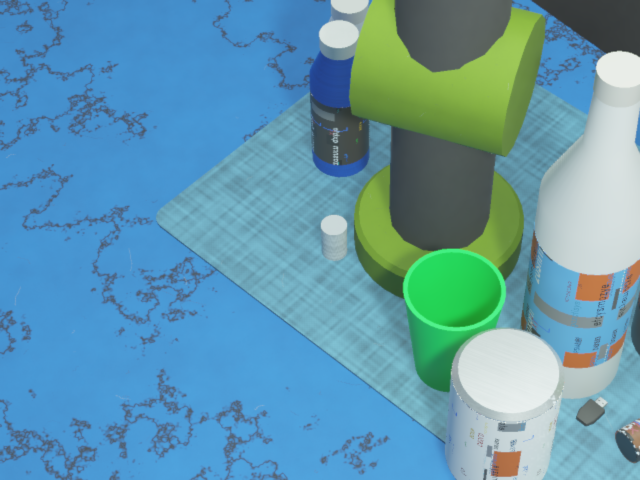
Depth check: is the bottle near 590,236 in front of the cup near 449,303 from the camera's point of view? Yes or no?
Yes
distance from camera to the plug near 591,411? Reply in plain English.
Relative to the camera, the plug near 591,411 sits at a depth of 110cm.
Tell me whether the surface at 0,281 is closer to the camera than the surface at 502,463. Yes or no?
No
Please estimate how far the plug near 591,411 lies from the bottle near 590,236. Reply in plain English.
The distance from the plug near 591,411 to the bottle near 590,236 is 18cm.
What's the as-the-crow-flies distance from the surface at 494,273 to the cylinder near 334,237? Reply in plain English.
Measured in 3D, the distance from the surface at 494,273 to the cylinder near 334,237 is 15cm.
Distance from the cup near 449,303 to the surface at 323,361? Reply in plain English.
The Euclidean distance from the surface at 323,361 to the cup near 449,303 measures 11cm.
